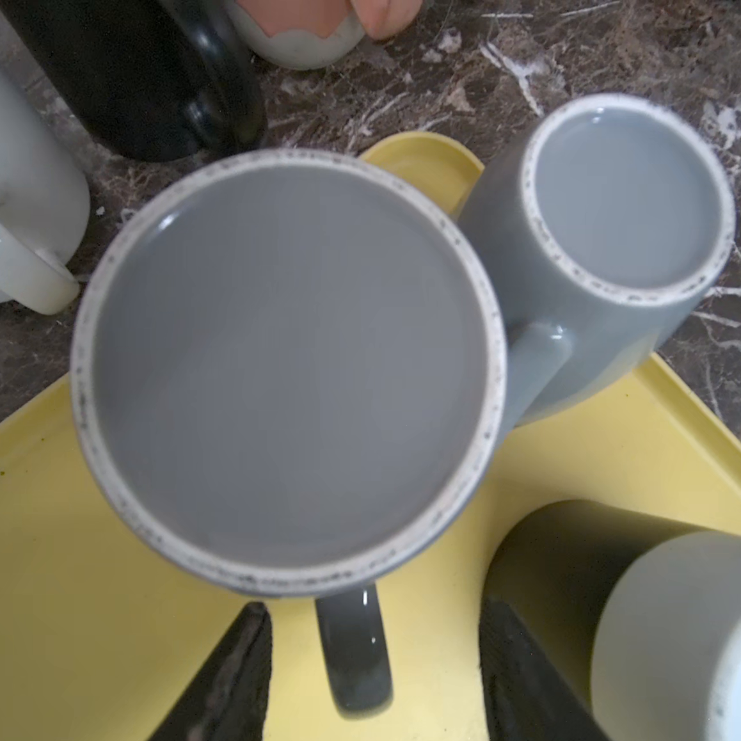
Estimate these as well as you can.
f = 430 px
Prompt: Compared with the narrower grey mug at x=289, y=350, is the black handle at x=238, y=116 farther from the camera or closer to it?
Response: farther

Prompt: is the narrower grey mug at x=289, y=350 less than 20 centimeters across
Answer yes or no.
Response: yes

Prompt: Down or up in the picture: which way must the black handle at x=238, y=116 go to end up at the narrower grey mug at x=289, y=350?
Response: down

